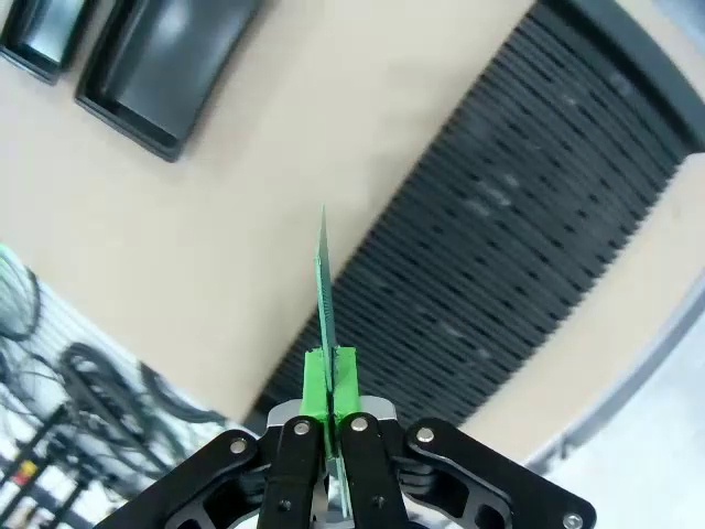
Input: I want to know how far the spot at 641,276 is from the camera.
Output: Roughly 0.303 m
Input: is the camera less than 0.3 m away from the spot at 79,486
Write 1 for yes and 0 for no.
Output: 0
Input: How far apart are the spot at 444,243 and the spot at 432,435 in real space, point to point?
Output: Roughly 0.216 m
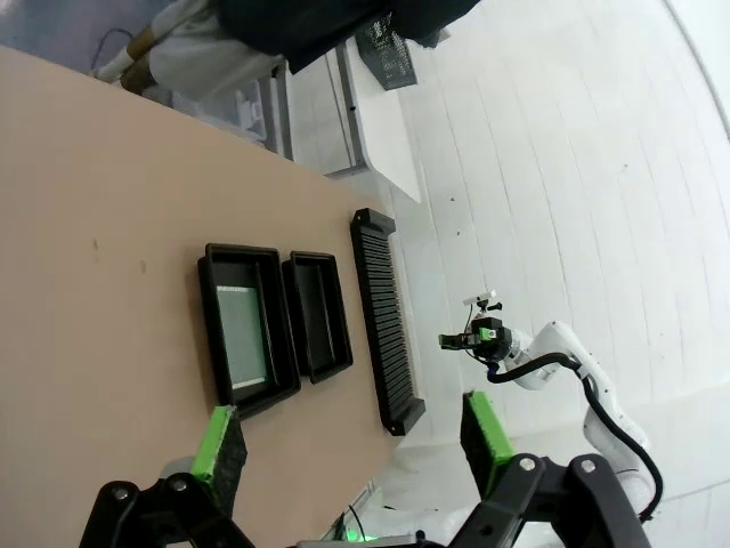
Input: I want to know how far the spot at 592,113 is from the camera.
Output: Roughly 1.696 m
Input: is the camera less than 3 m away from the spot at 309,82
Write 1 for yes and 0 for no.
Output: 1
Input: How far apart are the spot at 54,220 and the spot at 591,226 in real space, point to point?
Output: Roughly 1.950 m
